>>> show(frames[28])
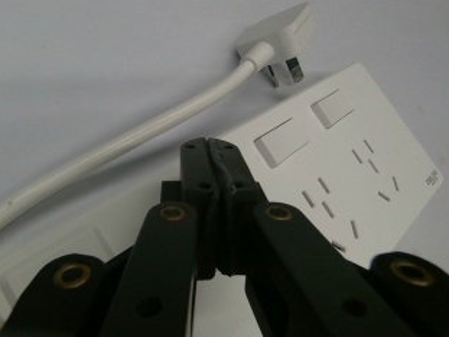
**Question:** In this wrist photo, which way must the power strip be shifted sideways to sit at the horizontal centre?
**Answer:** left

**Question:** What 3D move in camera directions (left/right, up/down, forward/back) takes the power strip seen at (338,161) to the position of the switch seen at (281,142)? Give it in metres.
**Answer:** 0.031m left, 0.008m up, 0.012m back

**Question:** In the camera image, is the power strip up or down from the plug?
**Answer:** down

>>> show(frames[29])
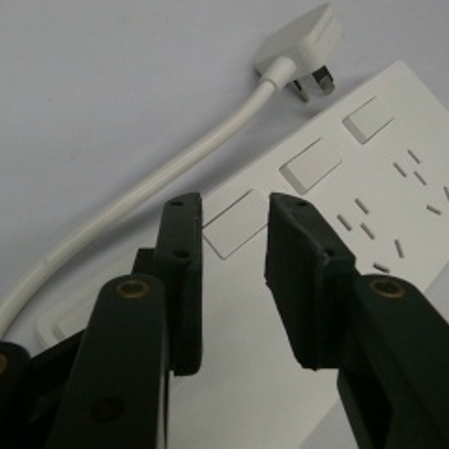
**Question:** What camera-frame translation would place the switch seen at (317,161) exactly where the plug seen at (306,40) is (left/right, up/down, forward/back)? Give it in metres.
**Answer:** 0.002m left, 0.054m up, 0.009m forward

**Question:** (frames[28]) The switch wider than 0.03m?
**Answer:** no

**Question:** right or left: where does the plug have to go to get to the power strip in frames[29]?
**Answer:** right

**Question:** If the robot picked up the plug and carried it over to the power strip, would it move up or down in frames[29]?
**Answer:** down

